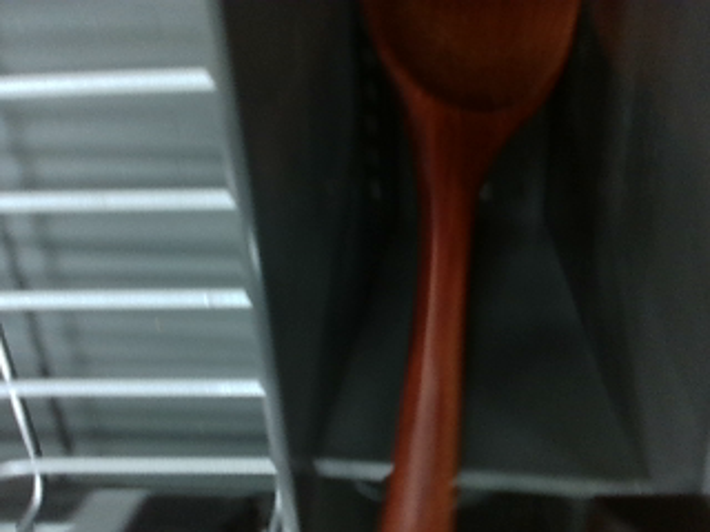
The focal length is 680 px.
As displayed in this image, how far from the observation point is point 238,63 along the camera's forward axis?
6.9 cm

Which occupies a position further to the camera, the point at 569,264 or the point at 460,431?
the point at 569,264

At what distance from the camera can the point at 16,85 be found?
17.6cm

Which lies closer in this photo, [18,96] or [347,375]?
[347,375]

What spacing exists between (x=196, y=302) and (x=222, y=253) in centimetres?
1.8

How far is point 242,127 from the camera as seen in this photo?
70mm

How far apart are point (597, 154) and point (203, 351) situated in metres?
0.150

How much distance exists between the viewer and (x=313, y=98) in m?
0.099

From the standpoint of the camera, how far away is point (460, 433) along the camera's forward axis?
104 mm

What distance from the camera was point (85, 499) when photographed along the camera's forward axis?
0.241 m

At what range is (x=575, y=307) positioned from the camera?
0.439 ft

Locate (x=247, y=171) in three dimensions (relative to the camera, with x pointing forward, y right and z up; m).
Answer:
(0.072, -0.013, 0.010)

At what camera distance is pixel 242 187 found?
0.072 m

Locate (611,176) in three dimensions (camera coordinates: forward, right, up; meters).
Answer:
(0.115, 0.041, 0.015)

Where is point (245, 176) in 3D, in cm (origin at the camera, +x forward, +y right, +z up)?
(7.2, -1.3, 0.9)

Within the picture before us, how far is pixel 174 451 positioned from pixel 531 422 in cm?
17.4

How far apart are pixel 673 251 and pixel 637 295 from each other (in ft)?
0.046

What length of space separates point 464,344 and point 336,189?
38 millimetres

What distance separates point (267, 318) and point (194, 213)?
13.3 centimetres

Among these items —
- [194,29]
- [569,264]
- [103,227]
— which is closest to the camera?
[569,264]

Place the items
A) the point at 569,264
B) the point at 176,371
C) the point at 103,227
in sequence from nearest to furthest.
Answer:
the point at 569,264, the point at 103,227, the point at 176,371

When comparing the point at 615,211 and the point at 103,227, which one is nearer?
the point at 615,211

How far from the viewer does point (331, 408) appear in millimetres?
110
